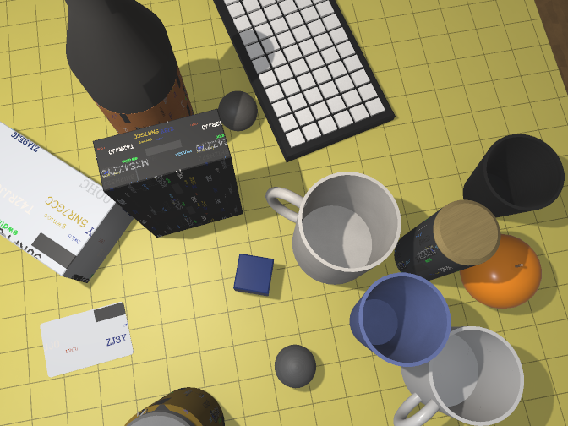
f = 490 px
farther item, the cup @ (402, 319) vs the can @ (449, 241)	the cup
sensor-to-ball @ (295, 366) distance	45 cm
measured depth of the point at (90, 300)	50 cm
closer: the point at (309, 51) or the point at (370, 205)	the point at (370, 205)
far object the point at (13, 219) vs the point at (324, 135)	the point at (324, 135)
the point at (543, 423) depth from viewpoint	49 cm
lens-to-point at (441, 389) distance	49 cm
